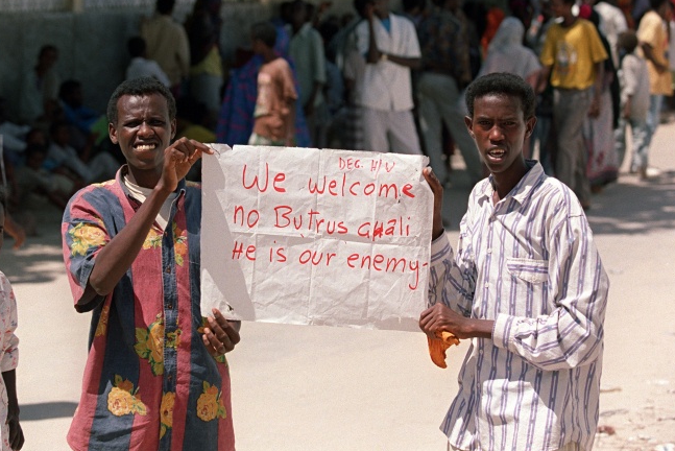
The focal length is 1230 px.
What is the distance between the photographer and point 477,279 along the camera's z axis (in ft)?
11.2

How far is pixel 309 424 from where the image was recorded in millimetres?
5870

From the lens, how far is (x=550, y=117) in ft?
36.9

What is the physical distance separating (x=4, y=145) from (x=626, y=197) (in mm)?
5945

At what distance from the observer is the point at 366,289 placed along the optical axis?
3.43m

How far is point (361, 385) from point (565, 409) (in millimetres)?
3230

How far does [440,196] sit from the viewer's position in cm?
337

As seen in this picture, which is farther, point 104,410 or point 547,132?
point 547,132

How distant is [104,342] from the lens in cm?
334

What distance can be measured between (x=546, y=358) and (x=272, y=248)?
0.81 metres

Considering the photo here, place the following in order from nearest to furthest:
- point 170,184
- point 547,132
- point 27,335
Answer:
point 170,184 < point 27,335 < point 547,132

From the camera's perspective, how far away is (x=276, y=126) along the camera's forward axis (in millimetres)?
9717

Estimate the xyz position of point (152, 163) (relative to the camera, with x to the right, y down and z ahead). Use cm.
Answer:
(-50, -17, 335)

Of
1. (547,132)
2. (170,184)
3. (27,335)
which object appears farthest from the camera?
(547,132)

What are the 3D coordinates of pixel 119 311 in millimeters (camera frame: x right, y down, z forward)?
(-588, 232, 3328)

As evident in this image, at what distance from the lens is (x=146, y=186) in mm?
3406

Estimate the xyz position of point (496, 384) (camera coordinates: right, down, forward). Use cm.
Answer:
(43, 43, 332)

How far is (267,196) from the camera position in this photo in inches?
135

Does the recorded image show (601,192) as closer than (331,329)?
No

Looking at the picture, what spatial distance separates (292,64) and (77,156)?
2163 mm

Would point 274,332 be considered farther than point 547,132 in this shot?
No

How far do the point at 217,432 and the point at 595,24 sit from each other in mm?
8597

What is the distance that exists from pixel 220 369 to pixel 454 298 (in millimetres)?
683
